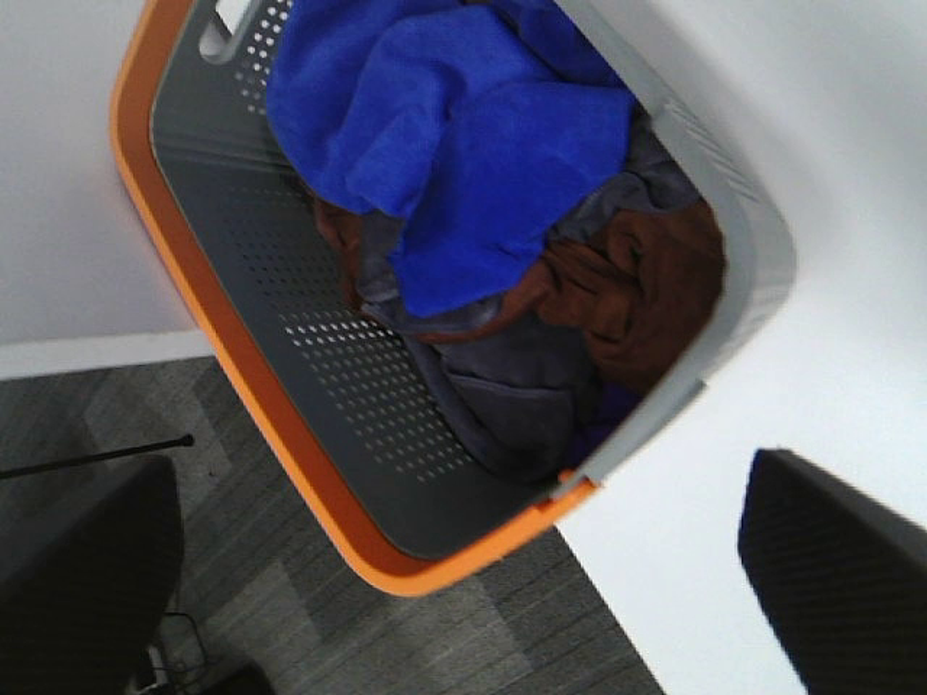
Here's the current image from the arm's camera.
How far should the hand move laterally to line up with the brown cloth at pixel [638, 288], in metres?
0.110 m right
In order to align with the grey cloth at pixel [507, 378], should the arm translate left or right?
Right
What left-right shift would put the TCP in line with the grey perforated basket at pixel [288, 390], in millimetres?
97 mm left
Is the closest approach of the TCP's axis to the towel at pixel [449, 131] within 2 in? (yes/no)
Yes
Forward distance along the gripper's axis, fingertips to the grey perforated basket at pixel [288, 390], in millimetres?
276 mm
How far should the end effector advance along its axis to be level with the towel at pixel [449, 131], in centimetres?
35.7 cm
